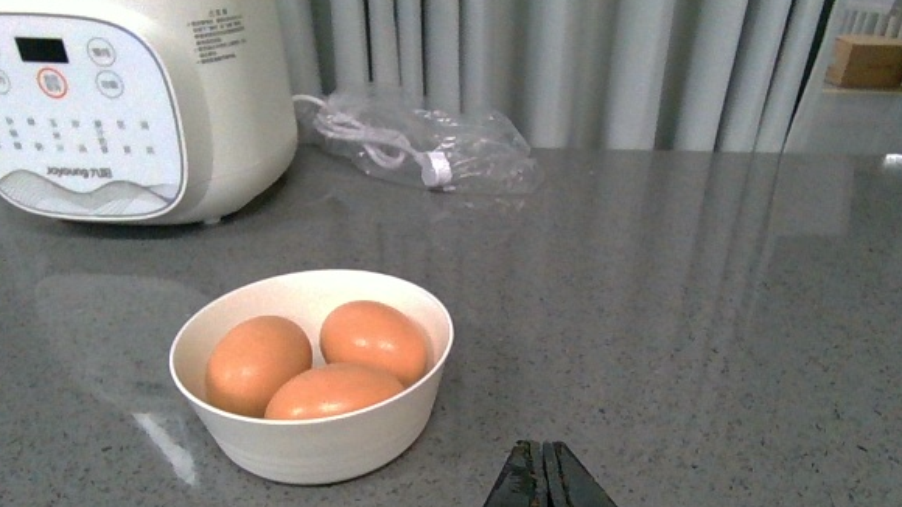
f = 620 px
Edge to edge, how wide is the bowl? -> 10.6 cm.
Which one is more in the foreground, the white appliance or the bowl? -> The bowl.
